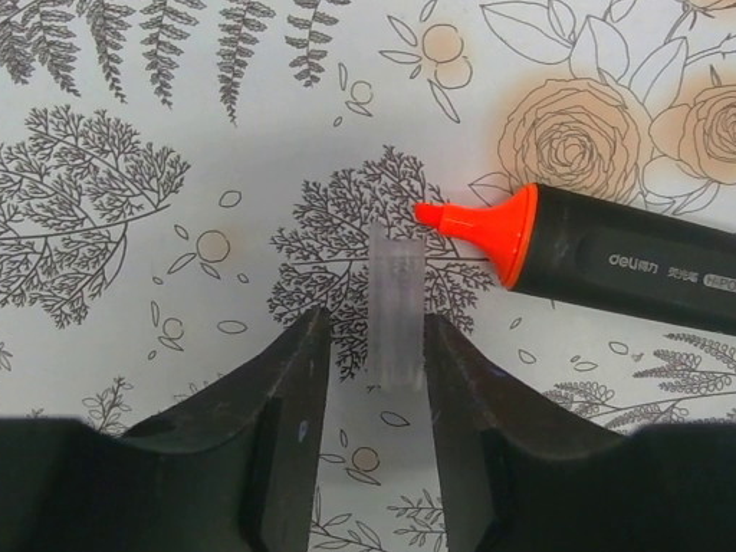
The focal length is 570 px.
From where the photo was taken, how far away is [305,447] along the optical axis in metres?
0.103

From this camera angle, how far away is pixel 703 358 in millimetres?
149

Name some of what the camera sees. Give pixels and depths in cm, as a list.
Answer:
- black marker (666, 273): 13.3 cm
- small translucent tube (397, 295): 14.8 cm

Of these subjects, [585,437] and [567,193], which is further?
[567,193]

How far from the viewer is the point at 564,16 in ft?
0.463

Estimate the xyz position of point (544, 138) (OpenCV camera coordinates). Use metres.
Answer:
(0.046, -0.036, 0.145)

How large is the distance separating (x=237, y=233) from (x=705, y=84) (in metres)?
0.129

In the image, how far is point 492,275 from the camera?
0.150 m

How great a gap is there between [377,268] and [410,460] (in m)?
0.055

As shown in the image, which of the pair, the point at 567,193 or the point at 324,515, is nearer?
the point at 567,193

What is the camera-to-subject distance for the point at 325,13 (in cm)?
14.5

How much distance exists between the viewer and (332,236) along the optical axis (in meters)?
0.152

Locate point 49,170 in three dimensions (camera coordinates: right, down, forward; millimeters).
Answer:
(-87, -29, 154)

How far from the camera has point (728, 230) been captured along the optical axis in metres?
0.145

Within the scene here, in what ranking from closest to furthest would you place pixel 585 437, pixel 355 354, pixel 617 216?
pixel 585 437 < pixel 617 216 < pixel 355 354

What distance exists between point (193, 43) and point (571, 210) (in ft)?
0.349

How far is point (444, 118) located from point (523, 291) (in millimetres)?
49

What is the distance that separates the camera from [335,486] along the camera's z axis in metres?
0.160
